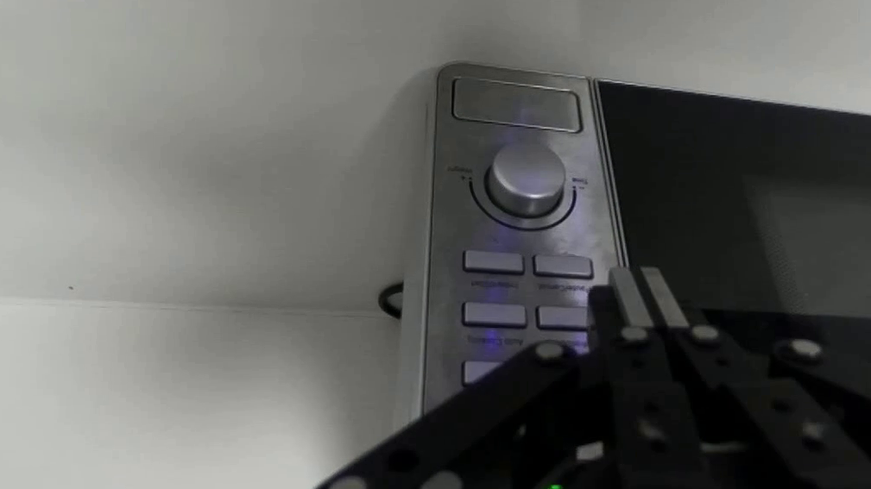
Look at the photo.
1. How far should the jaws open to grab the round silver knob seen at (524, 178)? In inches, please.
1.2 in
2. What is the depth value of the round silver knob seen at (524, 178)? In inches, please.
9.2 in
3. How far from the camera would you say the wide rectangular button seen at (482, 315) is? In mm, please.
209 mm
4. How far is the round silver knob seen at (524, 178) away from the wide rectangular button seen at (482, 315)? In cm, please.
5.8 cm
